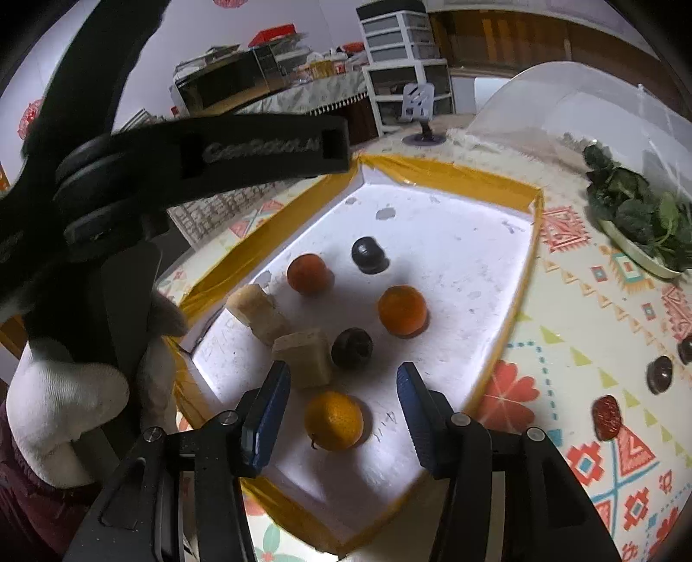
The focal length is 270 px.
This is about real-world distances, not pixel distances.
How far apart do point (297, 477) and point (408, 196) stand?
0.968 feet

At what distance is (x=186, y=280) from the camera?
0.312 metres

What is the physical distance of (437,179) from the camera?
0.264m

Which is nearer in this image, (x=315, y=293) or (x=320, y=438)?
(x=320, y=438)

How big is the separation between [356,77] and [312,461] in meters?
1.666

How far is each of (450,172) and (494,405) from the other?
0.233 m

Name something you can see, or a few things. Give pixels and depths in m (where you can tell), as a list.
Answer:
- yellow-orange fruit (334, 420): 0.127 m
- plum (351, 347): 0.162 m
- red dried fruit (607, 417)
- white foam tray (459, 242): 0.224 m
- tan chunk (305, 354): 0.153 m

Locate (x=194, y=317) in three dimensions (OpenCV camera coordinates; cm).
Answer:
(-13.8, 1.7, 22.2)

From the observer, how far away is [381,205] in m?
0.290

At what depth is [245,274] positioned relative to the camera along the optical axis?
25.7cm

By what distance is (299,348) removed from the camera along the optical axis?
0.508 ft

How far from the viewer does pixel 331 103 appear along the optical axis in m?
1.140

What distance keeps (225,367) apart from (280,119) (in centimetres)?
19.6

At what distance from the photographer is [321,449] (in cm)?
14.4

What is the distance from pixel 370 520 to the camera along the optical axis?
0.109m

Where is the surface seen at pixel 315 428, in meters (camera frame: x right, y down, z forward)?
(-0.014, 0.068, 0.127)

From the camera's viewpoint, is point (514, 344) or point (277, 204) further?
point (277, 204)

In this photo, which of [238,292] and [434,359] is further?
[238,292]
